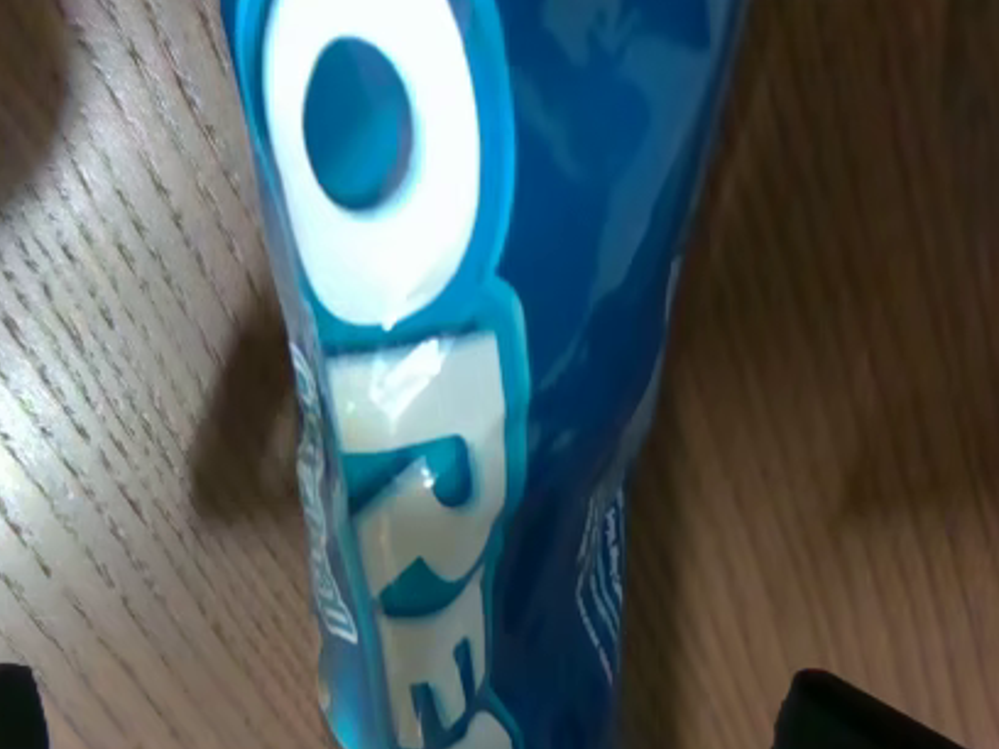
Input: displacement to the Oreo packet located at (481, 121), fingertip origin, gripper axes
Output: 0.006 meters right, 0.067 meters up and 0.012 meters back in the gripper frame.
